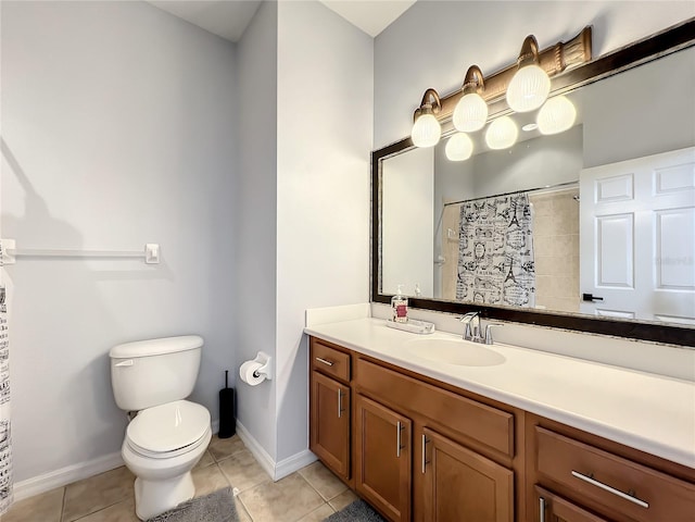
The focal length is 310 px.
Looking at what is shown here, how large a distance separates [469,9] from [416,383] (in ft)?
5.83

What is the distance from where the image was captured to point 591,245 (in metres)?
1.15

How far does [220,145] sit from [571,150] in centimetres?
199

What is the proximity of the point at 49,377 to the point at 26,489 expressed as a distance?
20.9 inches

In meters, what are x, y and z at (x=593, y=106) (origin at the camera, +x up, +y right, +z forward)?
(0.58, 0.92, 1.15)

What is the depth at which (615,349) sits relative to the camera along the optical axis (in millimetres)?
1073

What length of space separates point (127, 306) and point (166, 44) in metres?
1.62

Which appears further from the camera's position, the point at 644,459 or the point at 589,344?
the point at 589,344

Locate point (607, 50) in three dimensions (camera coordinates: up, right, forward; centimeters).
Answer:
(76, 94, 112)

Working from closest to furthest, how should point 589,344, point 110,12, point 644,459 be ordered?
1. point 644,459
2. point 589,344
3. point 110,12

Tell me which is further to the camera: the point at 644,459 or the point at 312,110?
the point at 312,110

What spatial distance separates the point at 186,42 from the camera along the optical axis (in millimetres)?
1975

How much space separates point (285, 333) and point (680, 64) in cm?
186

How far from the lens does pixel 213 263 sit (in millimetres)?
2068

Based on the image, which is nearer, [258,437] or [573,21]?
[573,21]

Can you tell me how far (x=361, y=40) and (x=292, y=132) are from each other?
88 centimetres

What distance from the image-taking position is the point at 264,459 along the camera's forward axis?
1734mm

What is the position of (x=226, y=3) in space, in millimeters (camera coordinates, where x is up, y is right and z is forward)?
(1523, -718, 1820)

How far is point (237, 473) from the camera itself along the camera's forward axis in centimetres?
168

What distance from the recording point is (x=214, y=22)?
197cm

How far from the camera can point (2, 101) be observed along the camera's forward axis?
4.82 ft

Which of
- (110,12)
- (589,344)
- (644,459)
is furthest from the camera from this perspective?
(110,12)

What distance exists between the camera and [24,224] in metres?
1.51
